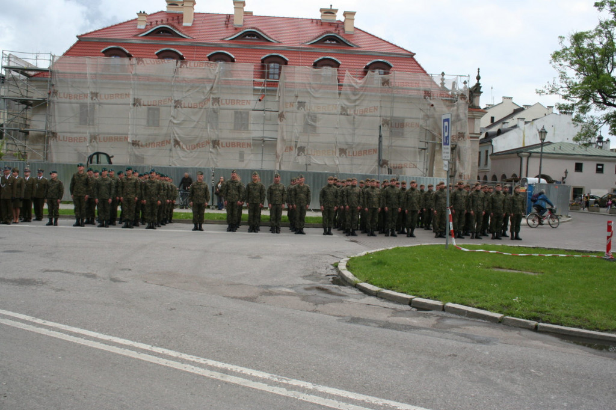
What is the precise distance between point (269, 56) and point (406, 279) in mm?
28321

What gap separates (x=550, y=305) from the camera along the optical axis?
23.8 ft

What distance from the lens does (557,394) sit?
14.4 ft

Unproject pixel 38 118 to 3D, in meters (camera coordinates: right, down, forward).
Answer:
(-17.75, -5.72, 32.97)

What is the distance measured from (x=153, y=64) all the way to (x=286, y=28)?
1491 cm

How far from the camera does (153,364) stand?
4629 mm

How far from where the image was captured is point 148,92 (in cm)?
2831

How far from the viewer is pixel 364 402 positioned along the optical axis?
402 cm

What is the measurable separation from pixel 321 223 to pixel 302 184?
2785mm

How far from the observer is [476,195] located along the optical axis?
1816cm

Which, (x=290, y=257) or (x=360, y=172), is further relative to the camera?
(x=360, y=172)

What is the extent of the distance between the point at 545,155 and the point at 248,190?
49.7 m

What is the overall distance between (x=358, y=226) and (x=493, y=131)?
192 feet

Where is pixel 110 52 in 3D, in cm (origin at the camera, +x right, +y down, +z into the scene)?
(-1313, -1016, 3341)

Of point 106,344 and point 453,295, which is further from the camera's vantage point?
point 453,295

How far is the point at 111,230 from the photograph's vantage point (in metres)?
15.9

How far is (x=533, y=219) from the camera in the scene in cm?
2286

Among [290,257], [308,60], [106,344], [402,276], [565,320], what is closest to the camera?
[106,344]

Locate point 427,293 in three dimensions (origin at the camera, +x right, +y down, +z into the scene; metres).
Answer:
(1.88, 1.38, 7.87)

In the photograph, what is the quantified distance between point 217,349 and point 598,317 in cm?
509

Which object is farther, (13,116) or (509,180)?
(509,180)

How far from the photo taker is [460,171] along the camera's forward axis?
2969 cm

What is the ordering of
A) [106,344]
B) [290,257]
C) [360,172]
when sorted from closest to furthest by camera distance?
[106,344] → [290,257] → [360,172]
